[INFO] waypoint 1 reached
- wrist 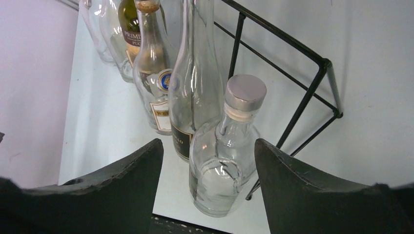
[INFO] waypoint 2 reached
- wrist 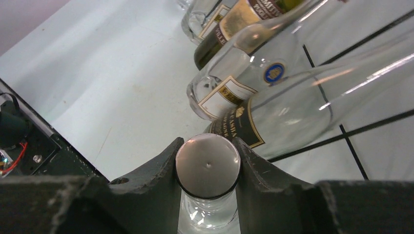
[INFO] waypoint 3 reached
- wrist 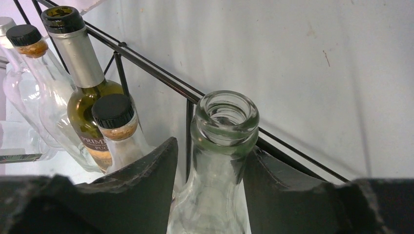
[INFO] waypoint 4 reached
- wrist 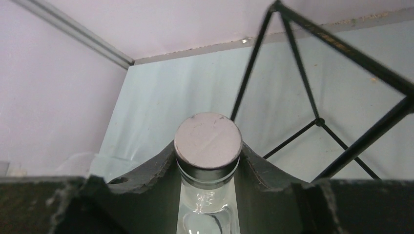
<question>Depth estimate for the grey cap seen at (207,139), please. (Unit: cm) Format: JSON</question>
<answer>{"estimate_cm": 10.8}</answer>
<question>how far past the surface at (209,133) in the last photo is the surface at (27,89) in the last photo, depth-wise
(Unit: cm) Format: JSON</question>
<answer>{"estimate_cm": 33.9}</answer>
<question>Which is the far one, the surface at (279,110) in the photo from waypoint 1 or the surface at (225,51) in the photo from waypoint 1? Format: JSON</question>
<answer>{"estimate": "surface at (225,51) in the photo from waypoint 1"}</answer>
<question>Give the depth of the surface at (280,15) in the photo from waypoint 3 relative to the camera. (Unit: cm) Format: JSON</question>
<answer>{"estimate_cm": 32.9}</answer>
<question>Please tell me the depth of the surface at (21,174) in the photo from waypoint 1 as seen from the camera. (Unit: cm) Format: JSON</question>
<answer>{"estimate_cm": 68.9}</answer>
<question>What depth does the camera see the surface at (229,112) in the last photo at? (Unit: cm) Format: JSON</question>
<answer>{"estimate_cm": 36.4}</answer>
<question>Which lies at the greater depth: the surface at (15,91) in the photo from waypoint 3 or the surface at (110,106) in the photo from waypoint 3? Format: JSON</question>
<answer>{"estimate": "surface at (15,91) in the photo from waypoint 3"}</answer>
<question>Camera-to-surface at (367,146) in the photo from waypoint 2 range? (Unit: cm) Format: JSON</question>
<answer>{"estimate_cm": 33.0}</answer>
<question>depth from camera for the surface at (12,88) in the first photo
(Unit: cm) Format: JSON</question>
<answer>{"estimate_cm": 68.4}</answer>
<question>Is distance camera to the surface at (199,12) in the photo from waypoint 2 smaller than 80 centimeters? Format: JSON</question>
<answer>{"estimate": true}</answer>
